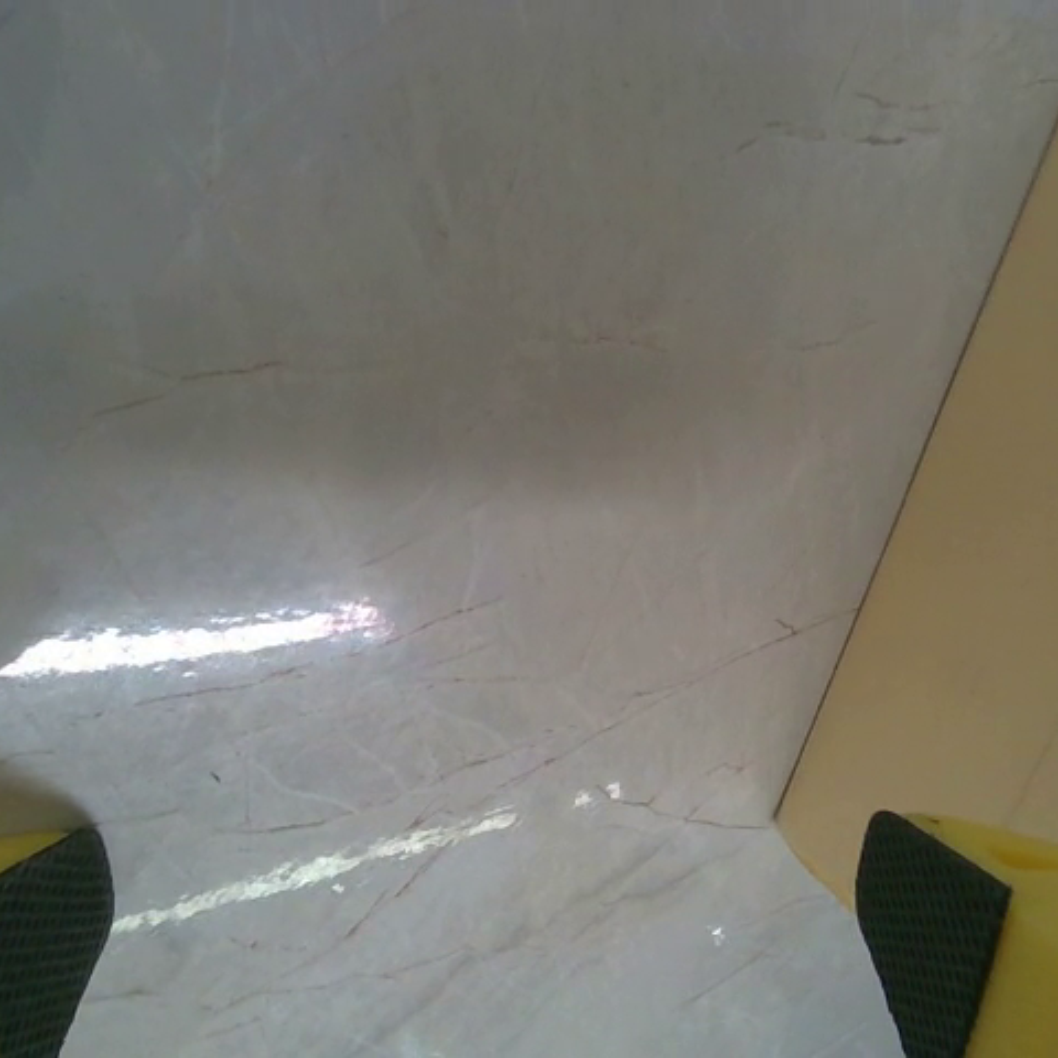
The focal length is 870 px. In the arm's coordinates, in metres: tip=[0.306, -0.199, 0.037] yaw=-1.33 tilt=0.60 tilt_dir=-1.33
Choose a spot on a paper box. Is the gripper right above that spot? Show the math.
Paper box: at (1012, 554)
Where the gripper would land: (380, 751)
Gap right in the picture ≈ 0.104 m
Gap up in the picture ≈ 0.007 m
Picture right, in the arm's axes = (cos(yaw), sin(yaw)) = (cos(-1.33), sin(-1.33)) = (0.238, -0.971)
Picture up, in the arm's axes = (-sin(yaw), cos(yaw)) = (0.971, 0.238)
Move = gap right · picture right + gap up · picture up = 0.104 · (0.238, -0.971) + 0.007 · (0.971, 0.238) = (0.032, -0.099) m
Goal = tip + move = (0.306, -0.199) + (0.032, -0.099) = (0.338, -0.298) m
Distance to move = √(0.032² + (-0.099)²) = 0.104 m
Lined up (within 0.02 m)? 0.104 ≥ 0.02, so no
